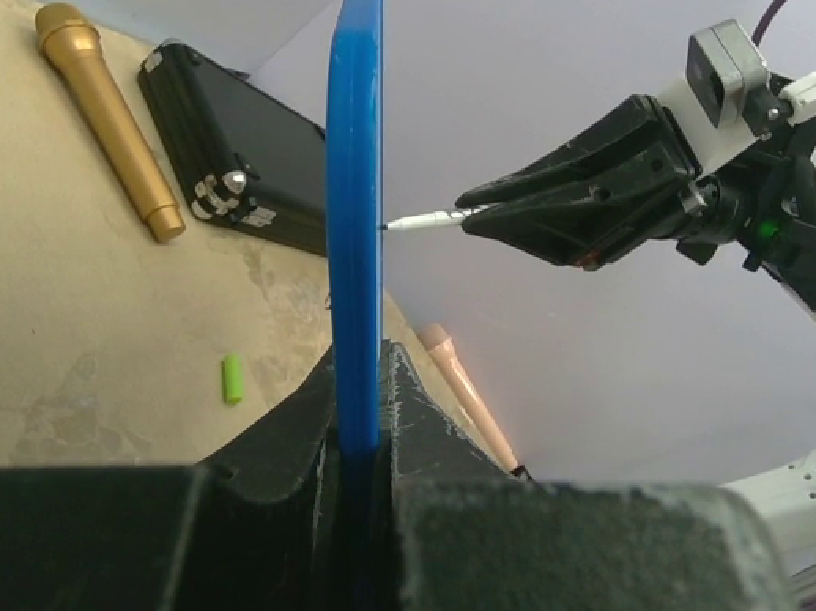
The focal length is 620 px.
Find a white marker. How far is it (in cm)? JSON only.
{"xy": [443, 216], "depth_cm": 36.5}
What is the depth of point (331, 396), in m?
0.103
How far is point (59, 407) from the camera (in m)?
0.345
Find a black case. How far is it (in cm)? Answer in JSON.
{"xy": [222, 128], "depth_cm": 59.6}
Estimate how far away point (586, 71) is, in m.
0.831
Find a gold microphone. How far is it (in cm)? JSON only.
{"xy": [68, 38], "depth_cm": 52.1}
